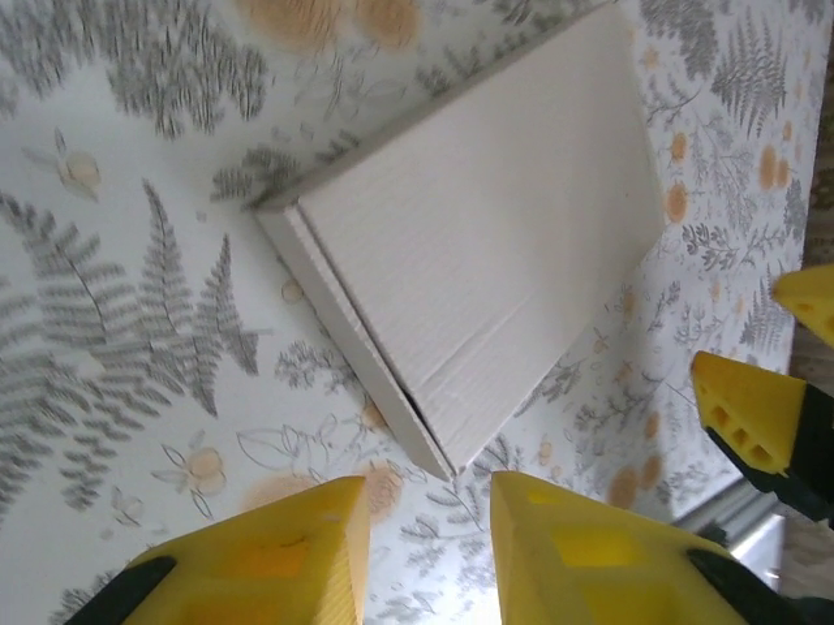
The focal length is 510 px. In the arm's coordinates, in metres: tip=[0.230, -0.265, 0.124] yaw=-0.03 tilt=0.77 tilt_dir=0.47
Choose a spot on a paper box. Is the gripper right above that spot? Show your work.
Paper box: at (495, 248)
Going straight down, the gripper lands at: (227, 388)
Gap right in the picture ≈ 0.098 m
Gap up in the picture ≈ 0.047 m
Picture right, in the arm's axes = (cos(yaw), sin(yaw)) = (cos(-0.03), sin(-0.03)) = (1.000, -0.030)
Picture up, in the arm's axes = (-sin(yaw), cos(yaw)) = (0.030, 1.000)
Move = gap right * picture right + gap up * picture up = 0.098 * (1.000, -0.030) + 0.047 * (0.030, 1.000) = (0.099, 0.044) m
New position = tip + move = (0.230, -0.265) + (0.099, 0.044) = (0.329, -0.221) m
Length of the move = sqrt(0.099^2 + 0.044^2) = 0.108 m
Lined up (within 0.02 m)? 0.108 >= 0.02, so no
